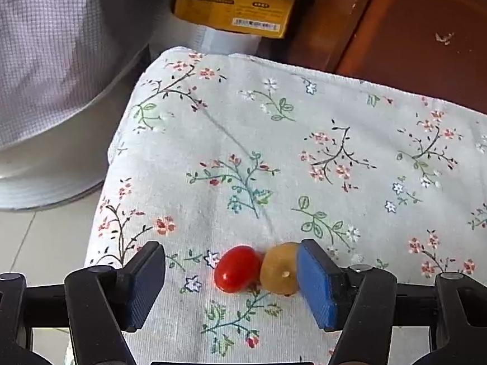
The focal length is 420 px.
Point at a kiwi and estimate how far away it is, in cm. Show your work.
Pixel: (279, 268)
Edge pixels: (278, 294), (279, 244)
Apparent size = √((279 − 278)² + (294 − 244)²) = 50 px
Real size ≈ 2.6 cm
Depth = focal length × real size ÷ apparent size = 420 × 2.6 ÷ 50 = 21.8 cm
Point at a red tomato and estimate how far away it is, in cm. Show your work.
Pixel: (237, 268)
Edge pixels: (232, 293), (242, 245)
Apparent size = √((242 − 232)² + (293 − 245)²) = 49 px
Real size ≈ 2.5 cm
Depth = focal length × real size ÷ apparent size = 420 × 2.5 ÷ 49 = 21.4 cm
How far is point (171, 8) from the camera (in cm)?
44.9
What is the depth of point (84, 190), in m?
0.566
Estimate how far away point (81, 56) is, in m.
0.384
